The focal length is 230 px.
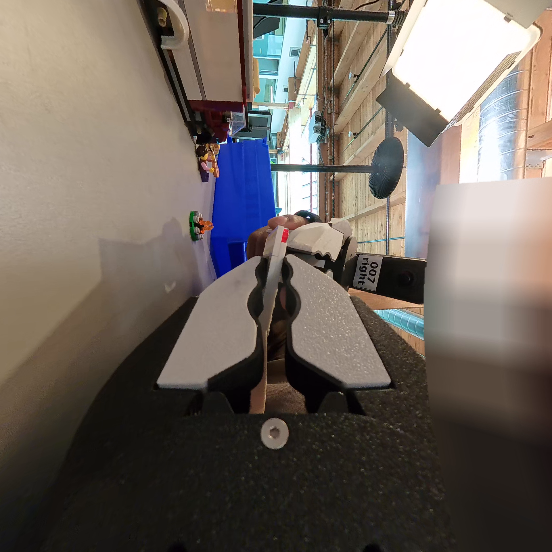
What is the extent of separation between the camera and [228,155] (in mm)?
472

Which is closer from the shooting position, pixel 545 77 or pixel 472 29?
pixel 472 29

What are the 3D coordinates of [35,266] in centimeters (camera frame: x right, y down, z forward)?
(-7.1, -0.3, 6.8)

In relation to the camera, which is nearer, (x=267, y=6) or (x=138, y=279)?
(x=138, y=279)

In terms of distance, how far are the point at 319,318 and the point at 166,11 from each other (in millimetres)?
215

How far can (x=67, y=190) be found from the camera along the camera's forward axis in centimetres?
8.1

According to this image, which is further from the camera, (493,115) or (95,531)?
(493,115)

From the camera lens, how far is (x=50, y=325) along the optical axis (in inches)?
2.85

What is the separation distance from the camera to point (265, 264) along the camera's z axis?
12.2 cm

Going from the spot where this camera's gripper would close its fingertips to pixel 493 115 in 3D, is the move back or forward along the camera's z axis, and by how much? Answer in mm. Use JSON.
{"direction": "forward", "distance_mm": 1477}

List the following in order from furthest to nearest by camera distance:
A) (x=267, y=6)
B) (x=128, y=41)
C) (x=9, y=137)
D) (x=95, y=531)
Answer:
1. (x=267, y=6)
2. (x=128, y=41)
3. (x=9, y=137)
4. (x=95, y=531)

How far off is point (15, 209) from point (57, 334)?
1.52 inches

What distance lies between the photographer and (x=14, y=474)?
0.197ft

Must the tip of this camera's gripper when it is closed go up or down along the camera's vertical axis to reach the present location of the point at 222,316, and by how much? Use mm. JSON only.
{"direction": "down", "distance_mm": 25}

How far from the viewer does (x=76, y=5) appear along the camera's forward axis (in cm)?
8.8

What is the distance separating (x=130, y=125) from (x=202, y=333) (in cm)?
12.4

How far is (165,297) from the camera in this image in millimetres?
168

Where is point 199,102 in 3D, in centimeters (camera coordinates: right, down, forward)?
(-7.0, -15.9, 21.2)

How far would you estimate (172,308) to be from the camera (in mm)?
182

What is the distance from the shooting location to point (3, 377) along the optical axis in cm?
5.8

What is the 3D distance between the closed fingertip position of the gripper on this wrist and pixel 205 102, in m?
0.177

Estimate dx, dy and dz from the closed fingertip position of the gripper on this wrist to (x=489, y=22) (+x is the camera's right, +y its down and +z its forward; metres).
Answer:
(0.461, -0.537, 0.356)

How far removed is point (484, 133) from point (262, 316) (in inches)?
94.75

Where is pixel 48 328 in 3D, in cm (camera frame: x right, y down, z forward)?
(-7.0, 1.6, 7.2)

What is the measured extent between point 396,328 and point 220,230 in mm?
4073

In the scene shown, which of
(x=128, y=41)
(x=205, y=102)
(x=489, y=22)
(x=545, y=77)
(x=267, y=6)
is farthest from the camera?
(x=545, y=77)

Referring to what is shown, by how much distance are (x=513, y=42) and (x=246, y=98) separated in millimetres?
690
